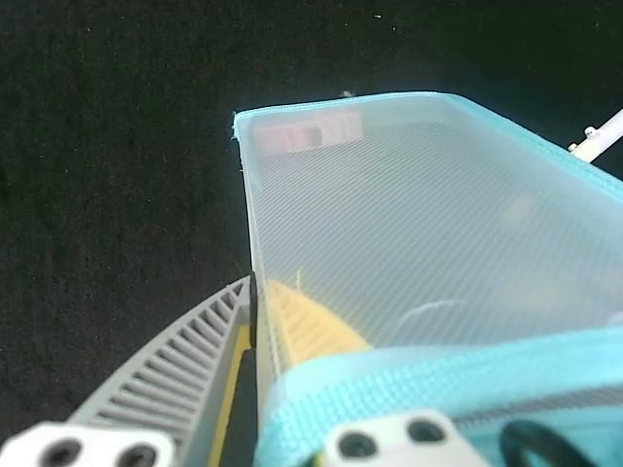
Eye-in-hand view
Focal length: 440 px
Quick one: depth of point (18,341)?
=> About 0.257 meters
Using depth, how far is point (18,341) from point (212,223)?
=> About 0.132 meters
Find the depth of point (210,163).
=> About 0.247 meters
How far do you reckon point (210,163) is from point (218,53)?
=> About 0.058 meters
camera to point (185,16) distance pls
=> About 0.233 meters
